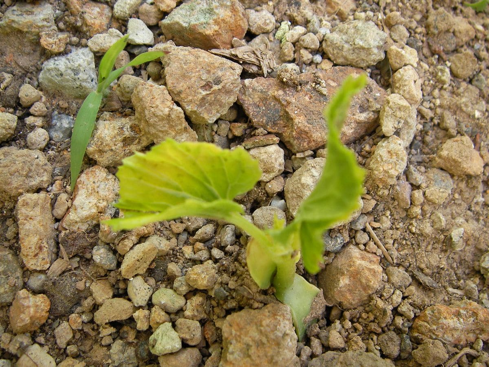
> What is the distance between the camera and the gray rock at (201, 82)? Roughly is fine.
Around 21 cm.
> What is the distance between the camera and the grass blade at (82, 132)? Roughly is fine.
It's about 20 cm away.
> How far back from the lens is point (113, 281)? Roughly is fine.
About 20 cm.
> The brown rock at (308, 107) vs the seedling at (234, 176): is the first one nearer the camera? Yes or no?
no
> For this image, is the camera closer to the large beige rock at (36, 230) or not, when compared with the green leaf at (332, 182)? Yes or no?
no
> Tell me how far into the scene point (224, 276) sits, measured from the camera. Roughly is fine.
Estimated at 19 cm.
